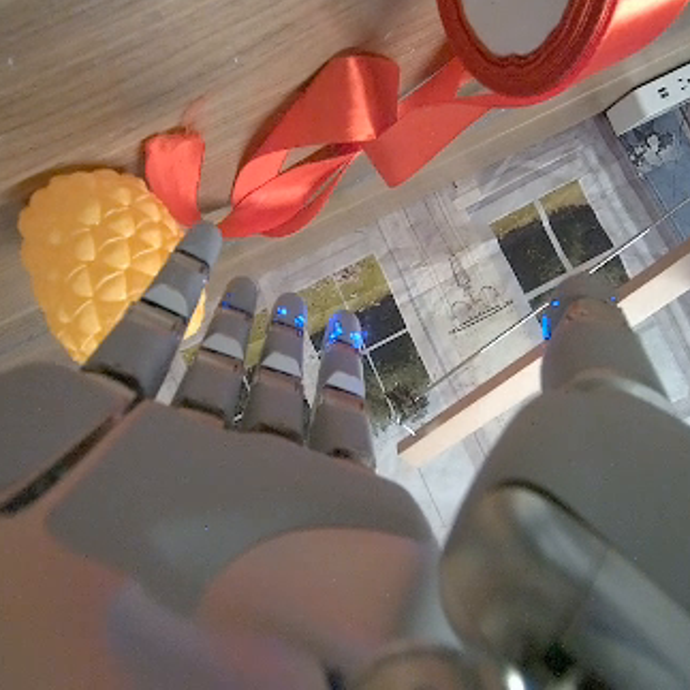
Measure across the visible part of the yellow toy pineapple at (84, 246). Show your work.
True size ≈ 7.7 cm
Endpoints: (39, 300), (140, 182)
Size in the image = √((140 - 39)² + (300 - 182)²) = 155 px
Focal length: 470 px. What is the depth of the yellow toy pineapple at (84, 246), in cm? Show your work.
Distance from the camera = focal length × true size / size in the image = 470 × 7.7 / 155 = 23.3 cm
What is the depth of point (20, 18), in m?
0.154
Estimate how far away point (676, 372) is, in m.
0.755
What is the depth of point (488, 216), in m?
0.781
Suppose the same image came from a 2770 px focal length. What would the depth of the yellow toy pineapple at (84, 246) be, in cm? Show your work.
Distance from the camera = focal length × true size / size in the image = 2770 × 7.7 / 155 = 137.6 cm
